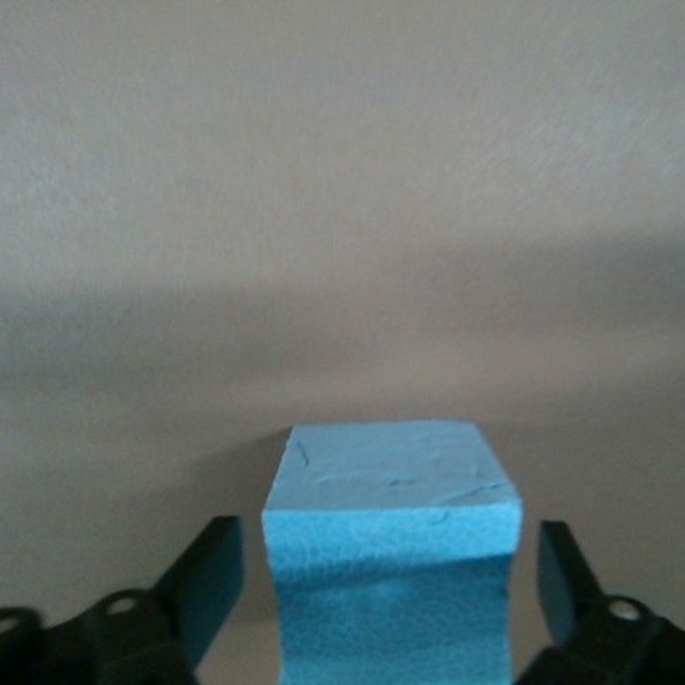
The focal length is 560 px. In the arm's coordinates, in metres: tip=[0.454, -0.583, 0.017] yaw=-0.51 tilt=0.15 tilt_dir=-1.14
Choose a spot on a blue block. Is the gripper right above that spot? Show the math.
Blue block: at (390, 520)
Where the gripper would land: (390, 557)
Offset right in the picture ≈ -0.001 m
Offset up in the picture ≈ 0.028 m
Picture right, in the arm's axes = (cos(yaw), sin(yaw)) = (cos(-0.51), sin(-0.51)) = (0.873, -0.488)
Picture up, in the arm's axes = (-sin(yaw), cos(yaw)) = (0.488, 0.873)
Move = offset right × picture right + offset up × picture up = -0.001 × (0.873, -0.488) + 0.028 × (0.488, 0.873) = (0.013, 0.025) m
Target = tip + move = (0.454, -0.583) + (0.013, 0.025) = (0.467, -0.558) m
Distance to move = √(0.013² + 0.025²) = 0.028 m
Lined up (within 0.02 m)? 0.028 ≥ 0.02, so no
